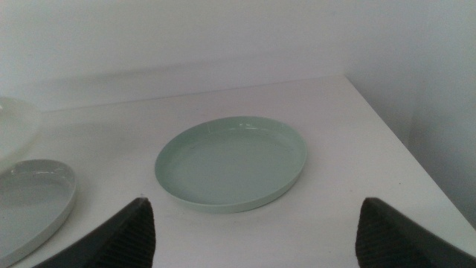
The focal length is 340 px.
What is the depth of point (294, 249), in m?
0.31
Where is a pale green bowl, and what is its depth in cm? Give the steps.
Location: (232, 163)
Opposite edges: (155, 164), (304, 164)
Span in the image = 304 - 155 = 149 px
Real span ≈ 18.0 cm
Distance from the camera = focal length × real span / span in the image = 340 × 18.0 / 149 = 41.1 cm
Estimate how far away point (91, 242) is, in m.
0.09
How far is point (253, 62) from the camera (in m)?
0.62
